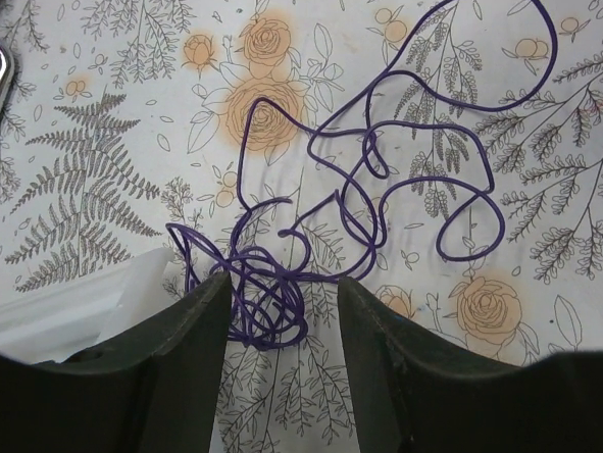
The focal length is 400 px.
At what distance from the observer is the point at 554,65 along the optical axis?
7.21 inches

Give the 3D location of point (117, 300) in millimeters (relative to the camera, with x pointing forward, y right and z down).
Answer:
(166, -78, 31)

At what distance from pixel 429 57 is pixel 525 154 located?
0.06 meters

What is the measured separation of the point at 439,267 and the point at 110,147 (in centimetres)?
18.7

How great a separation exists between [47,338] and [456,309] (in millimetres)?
182

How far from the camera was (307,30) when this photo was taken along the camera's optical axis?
211 millimetres

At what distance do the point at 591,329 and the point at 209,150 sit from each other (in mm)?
191

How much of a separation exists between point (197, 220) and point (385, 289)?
0.10m

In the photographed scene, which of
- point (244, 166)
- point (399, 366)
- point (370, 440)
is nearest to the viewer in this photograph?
point (399, 366)

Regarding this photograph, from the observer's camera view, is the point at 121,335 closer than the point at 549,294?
Yes

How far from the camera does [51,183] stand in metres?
0.23

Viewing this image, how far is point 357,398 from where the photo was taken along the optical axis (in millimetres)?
111

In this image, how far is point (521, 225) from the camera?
17.5cm

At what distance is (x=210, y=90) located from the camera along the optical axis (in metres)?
0.22

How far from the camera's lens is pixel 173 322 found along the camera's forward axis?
9.4 cm

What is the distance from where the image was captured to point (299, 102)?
0.673ft

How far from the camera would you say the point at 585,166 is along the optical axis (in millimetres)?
174

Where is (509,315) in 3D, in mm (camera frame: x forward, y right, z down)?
(170, 88, 38)

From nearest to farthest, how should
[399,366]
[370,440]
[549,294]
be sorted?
1. [399,366]
2. [370,440]
3. [549,294]

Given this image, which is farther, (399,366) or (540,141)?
(540,141)

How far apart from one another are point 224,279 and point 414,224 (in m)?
0.09

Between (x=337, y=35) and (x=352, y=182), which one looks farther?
(x=337, y=35)

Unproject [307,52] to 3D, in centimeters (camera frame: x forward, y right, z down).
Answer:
(20.8, 0.3, -9.0)
